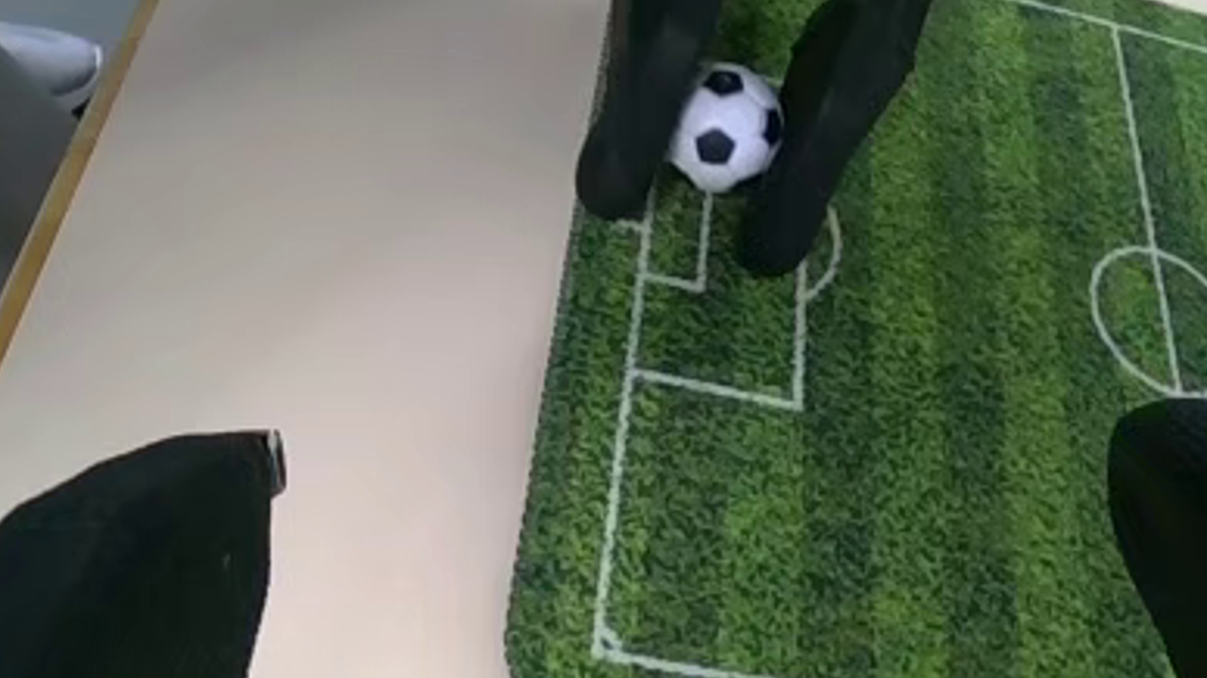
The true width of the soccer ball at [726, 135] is 17 mm.
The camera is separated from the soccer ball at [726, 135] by 209 mm.
